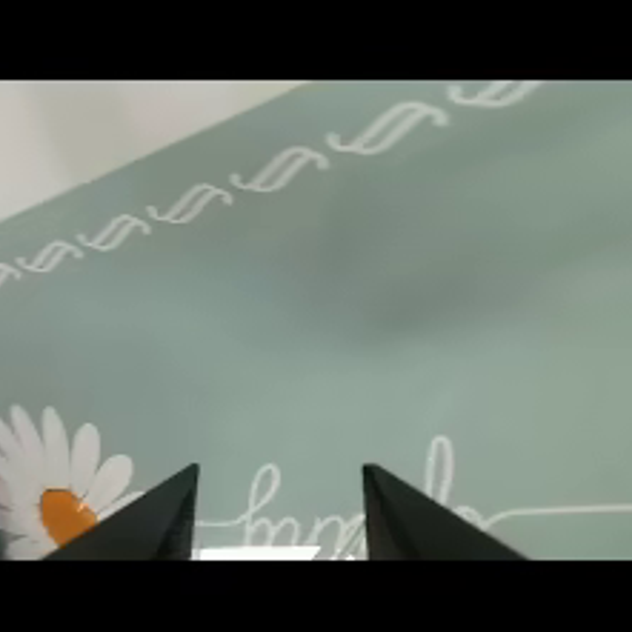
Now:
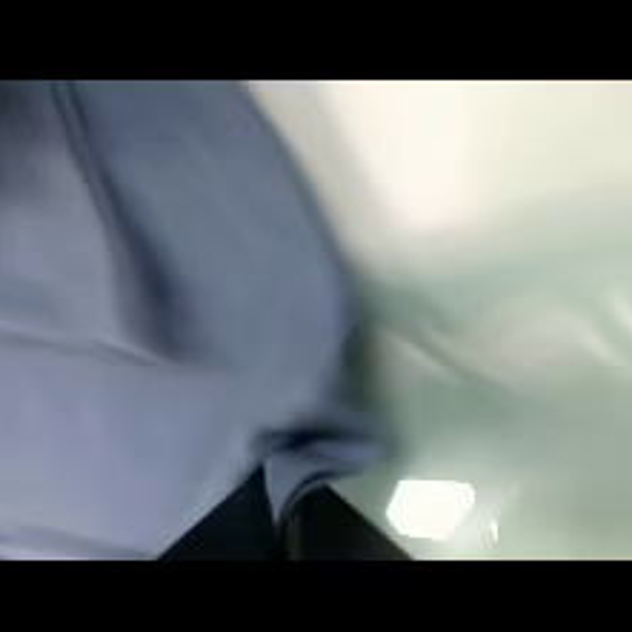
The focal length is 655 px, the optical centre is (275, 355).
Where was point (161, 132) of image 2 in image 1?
out of view
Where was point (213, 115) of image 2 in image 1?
out of view
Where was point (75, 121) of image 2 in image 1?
out of view
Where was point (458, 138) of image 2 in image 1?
out of view
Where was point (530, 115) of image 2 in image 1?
out of view
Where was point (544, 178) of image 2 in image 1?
out of view
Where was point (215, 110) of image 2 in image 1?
out of view
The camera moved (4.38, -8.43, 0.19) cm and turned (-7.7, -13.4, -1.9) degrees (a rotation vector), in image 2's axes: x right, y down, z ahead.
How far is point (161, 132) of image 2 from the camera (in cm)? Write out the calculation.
Match in image 1: out of view, so can't triangulate
Depth: about 17.1 cm
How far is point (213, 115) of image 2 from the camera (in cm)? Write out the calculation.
Match in image 1: out of view, so can't triangulate
Depth: about 16.0 cm
